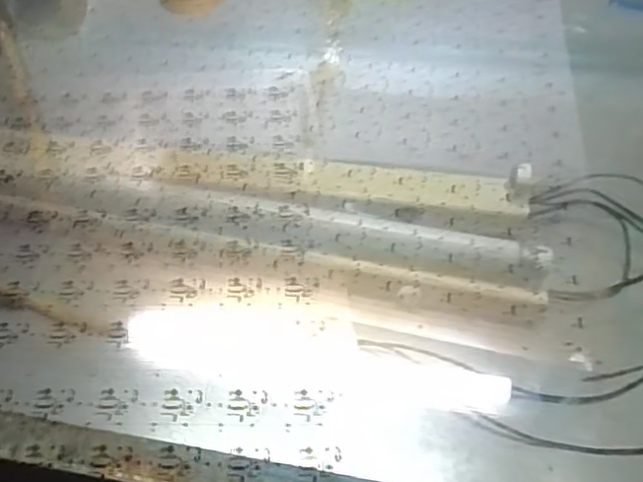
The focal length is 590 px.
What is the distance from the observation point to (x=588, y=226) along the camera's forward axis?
62.3cm

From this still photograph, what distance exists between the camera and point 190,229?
0.374 metres

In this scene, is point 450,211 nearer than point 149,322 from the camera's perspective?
No

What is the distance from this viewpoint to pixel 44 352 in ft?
0.992

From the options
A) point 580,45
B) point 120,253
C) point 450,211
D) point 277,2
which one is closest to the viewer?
point 120,253

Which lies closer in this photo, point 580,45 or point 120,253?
point 120,253

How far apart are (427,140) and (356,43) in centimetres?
13.1

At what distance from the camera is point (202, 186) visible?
1.314ft

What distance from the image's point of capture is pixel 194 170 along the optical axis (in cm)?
41.1

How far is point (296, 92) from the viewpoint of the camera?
0.476 m

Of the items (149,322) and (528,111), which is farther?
(528,111)

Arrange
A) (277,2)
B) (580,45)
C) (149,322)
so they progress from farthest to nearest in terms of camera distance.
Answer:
(580,45), (277,2), (149,322)

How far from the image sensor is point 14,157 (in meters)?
0.402

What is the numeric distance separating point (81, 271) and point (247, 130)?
0.551 ft

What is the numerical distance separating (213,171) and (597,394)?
1.164ft

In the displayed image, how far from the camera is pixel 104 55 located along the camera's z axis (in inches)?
19.37

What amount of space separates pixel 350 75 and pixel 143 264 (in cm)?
24.6

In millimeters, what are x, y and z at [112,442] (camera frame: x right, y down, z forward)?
(-104, 100, 280)

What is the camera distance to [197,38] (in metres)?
0.522

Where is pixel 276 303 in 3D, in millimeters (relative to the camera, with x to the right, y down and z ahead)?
(-29, 35, 344)

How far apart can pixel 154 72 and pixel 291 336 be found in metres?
0.276

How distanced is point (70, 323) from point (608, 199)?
1.696 ft

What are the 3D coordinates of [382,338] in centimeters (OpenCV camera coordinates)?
(2.9, 5.3, 33.7)
